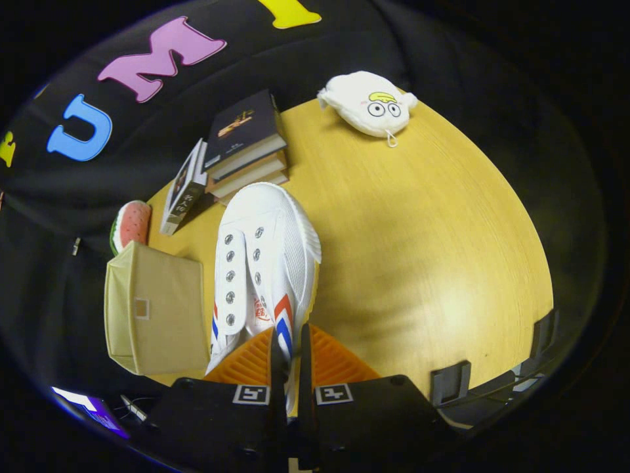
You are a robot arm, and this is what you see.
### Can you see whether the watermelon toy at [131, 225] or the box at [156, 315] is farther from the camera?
The watermelon toy is more distant.

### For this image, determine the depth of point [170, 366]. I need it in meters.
About 0.239 m.

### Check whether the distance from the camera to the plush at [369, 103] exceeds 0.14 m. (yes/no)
Yes

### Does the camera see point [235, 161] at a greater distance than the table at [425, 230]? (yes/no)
Yes

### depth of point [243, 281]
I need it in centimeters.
Roughly 14.5 cm from the viewpoint.

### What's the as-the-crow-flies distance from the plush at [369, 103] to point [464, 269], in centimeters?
Looks like 33.1 cm.

